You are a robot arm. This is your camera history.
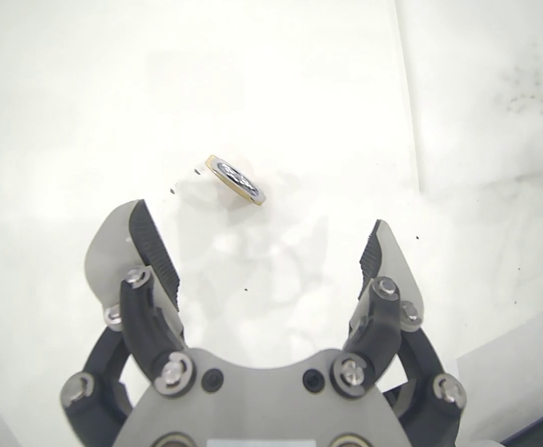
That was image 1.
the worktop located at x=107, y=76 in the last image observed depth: 15.4 centimeters.
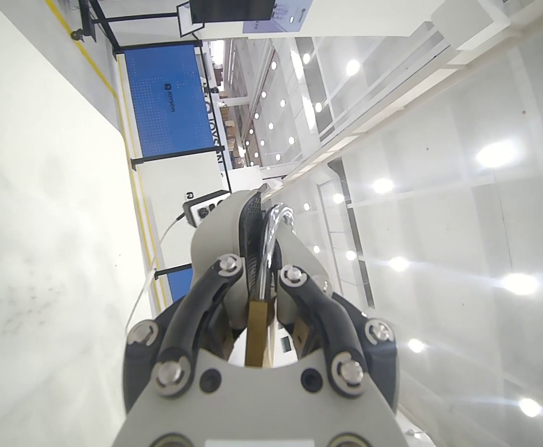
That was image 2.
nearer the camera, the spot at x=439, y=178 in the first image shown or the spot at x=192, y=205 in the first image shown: The spot at x=192, y=205 in the first image shown.
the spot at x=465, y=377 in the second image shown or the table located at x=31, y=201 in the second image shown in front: The table located at x=31, y=201 in the second image shown.
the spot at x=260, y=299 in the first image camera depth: 20.4 centimeters.
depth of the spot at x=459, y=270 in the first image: 23.6 centimeters.
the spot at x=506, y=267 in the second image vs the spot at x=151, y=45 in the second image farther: The spot at x=506, y=267 in the second image.
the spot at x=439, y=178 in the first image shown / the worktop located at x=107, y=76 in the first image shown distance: 27.9 centimeters.
